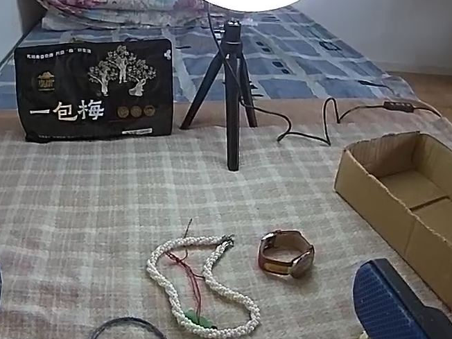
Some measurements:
Question: Would the black bag at (80, 89) take up less room on the table than the brown watch at (284, 239)?
Answer: No

Question: Treating the picture as a map oriented with south at the top, which is further south: the brown watch at (284, 239) or the tripod at (231, 48)?
Answer: The tripod

